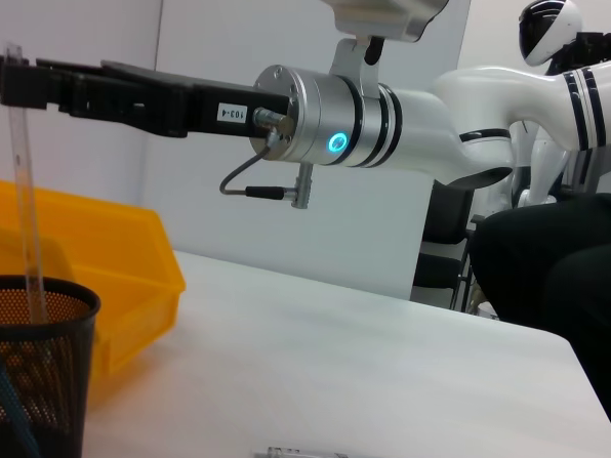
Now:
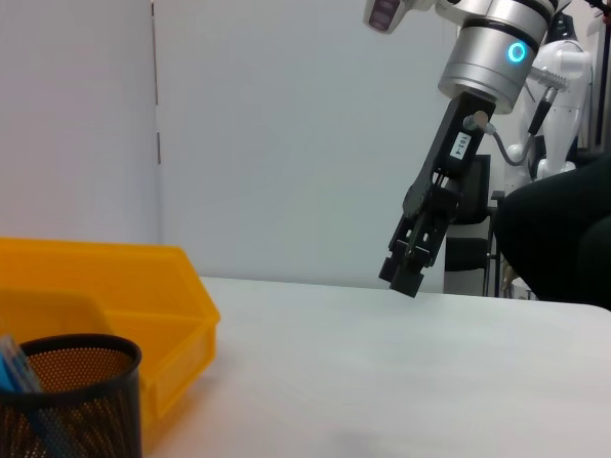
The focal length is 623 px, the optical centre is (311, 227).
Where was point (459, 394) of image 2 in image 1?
[410, 397]
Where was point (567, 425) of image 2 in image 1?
[509, 440]
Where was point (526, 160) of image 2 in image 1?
[510, 188]
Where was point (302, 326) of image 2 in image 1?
[267, 311]
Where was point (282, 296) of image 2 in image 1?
[251, 280]
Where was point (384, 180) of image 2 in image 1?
[369, 181]
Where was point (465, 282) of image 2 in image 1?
[433, 298]
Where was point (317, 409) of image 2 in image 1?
[268, 390]
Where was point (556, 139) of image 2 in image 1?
[541, 172]
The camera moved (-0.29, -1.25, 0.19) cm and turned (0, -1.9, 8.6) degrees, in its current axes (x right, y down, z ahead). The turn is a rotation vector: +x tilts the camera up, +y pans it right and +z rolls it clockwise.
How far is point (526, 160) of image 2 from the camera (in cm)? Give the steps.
In image 1: (510, 188)
Lens distortion: small
With the camera's turn undone = (510, 188) rotated by (0, 1.9, -8.6) degrees = (525, 156)
Parallax in y = 156 - 160 = -4 px, too small to triangulate
Depth ≈ 221.7 cm
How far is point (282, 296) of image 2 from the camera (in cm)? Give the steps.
In image 1: (251, 280)
Lens distortion: small
With the camera's turn undone = (251, 280) rotated by (0, 1.9, -8.6) degrees = (280, 287)
Parallax in y = 287 - 296 = -9 px, too small to triangulate
Depth ≈ 80.6 cm
